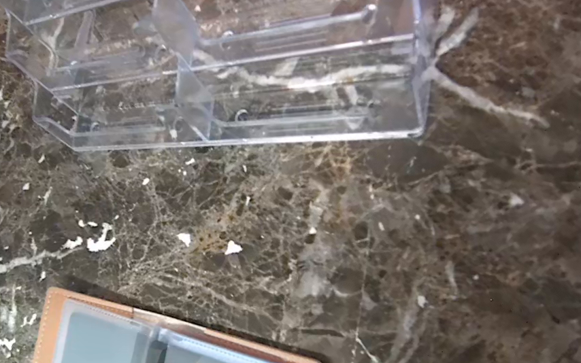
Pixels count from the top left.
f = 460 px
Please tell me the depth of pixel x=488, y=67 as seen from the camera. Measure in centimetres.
About 19.3 cm

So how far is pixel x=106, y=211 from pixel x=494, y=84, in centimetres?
About 19.1 cm

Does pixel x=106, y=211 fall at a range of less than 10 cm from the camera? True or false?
False

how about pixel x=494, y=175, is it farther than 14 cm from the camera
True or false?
True

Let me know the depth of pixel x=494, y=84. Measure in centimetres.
About 19.0 cm

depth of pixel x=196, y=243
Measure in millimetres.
About 218 mm

